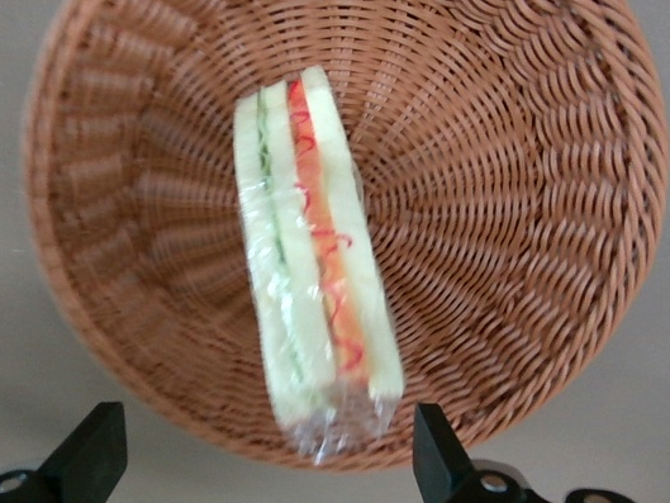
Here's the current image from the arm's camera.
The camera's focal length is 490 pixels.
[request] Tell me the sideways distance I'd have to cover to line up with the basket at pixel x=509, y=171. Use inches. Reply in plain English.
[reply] Laterally, the basket at pixel x=509, y=171 lies away from the gripper tips by 4.7 inches to the right.
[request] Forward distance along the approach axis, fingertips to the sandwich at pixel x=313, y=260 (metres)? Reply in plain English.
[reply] The approach-axis offset between the TCP and the sandwich at pixel x=313, y=260 is 0.034 metres.
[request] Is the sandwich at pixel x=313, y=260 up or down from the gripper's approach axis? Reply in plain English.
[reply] In the tool frame, pointing straight at the sandwich at pixel x=313, y=260 requires the gripper to move up.
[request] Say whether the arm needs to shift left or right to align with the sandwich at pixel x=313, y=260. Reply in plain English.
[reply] With respect to the fingers, the sandwich at pixel x=313, y=260 is located on the right.
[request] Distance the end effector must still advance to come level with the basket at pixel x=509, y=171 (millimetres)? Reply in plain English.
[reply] Moving straight along its axis, the tool tip reaches the level of the basket at pixel x=509, y=171 after 115 millimetres.
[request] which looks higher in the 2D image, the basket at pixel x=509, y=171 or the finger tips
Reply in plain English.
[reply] In the 2D image, the basket at pixel x=509, y=171 appears higher than the finger tips.
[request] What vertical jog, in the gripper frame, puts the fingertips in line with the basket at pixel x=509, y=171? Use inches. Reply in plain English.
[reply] The up/down offset of the basket at pixel x=509, y=171 from the tool axis, in the gripper's frame, is 3.1 inches up.
